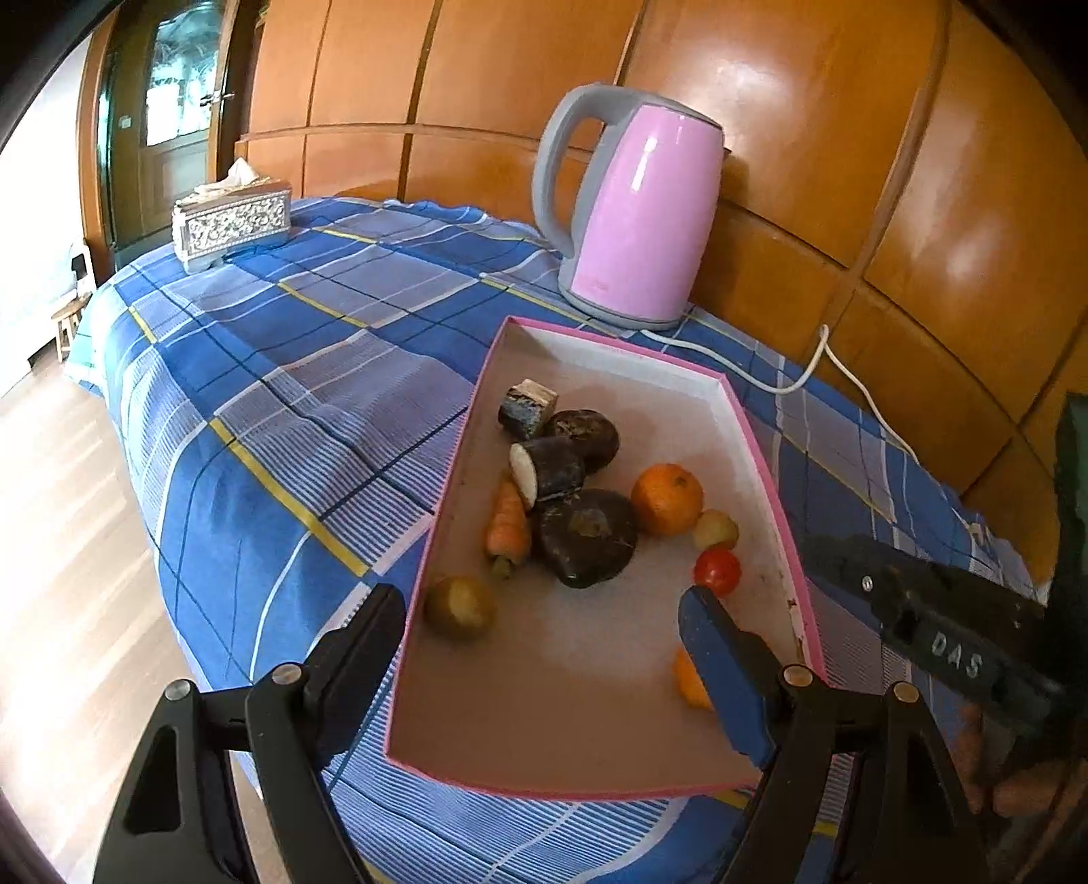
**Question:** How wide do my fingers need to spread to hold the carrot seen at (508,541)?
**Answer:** 0.7 in

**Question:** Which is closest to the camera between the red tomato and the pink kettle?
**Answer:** the red tomato

